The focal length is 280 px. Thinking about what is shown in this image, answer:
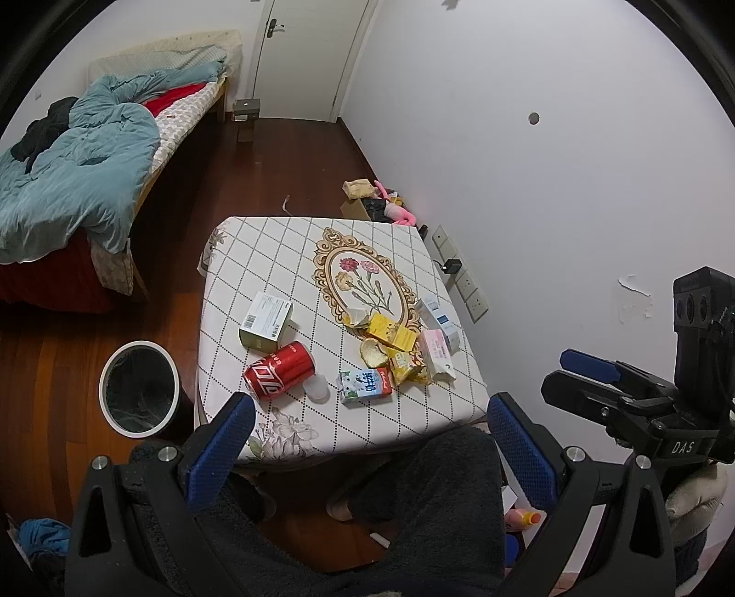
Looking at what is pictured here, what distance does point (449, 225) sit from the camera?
1106 mm

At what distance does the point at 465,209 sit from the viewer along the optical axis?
100.6cm

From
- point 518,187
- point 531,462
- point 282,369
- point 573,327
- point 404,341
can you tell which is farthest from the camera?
point 518,187

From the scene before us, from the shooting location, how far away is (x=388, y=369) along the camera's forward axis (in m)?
0.523

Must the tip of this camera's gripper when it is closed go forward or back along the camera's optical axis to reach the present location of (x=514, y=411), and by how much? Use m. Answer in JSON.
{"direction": "back", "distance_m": 0.036}

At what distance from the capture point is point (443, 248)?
1.149 meters

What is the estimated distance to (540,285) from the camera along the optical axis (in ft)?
2.430

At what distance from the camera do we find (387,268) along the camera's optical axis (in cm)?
68.9

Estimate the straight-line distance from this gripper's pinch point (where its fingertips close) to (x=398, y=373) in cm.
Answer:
37.4

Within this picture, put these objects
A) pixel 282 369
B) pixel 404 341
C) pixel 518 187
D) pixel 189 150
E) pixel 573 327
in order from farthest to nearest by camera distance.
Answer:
pixel 189 150 > pixel 518 187 > pixel 573 327 > pixel 404 341 > pixel 282 369

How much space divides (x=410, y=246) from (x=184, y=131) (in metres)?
1.153

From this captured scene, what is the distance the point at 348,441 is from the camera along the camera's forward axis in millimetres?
438

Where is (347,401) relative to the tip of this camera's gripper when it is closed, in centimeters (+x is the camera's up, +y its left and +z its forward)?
(-11.8, 4.0, 33.4)

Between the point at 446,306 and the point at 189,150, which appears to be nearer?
the point at 446,306

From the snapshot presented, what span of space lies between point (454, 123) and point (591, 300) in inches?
35.52

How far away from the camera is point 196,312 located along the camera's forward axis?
92.4cm

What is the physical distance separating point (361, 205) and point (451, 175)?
43.9 cm

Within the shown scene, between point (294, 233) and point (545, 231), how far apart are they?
0.713m

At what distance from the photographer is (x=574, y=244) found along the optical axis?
2.021ft

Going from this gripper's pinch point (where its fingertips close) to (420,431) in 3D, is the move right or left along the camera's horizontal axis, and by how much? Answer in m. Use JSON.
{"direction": "right", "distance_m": 0.093}

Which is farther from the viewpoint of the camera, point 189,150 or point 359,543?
point 189,150

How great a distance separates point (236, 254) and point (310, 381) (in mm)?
342

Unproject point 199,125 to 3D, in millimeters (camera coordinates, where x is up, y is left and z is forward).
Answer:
(1638, 1512, 1727)

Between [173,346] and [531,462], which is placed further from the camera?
[173,346]

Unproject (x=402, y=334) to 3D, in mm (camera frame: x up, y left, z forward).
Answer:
(-47, -66, 580)

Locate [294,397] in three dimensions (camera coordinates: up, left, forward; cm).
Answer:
(-14.6, 13.1, 45.4)

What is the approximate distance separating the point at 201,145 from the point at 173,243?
112.7 cm
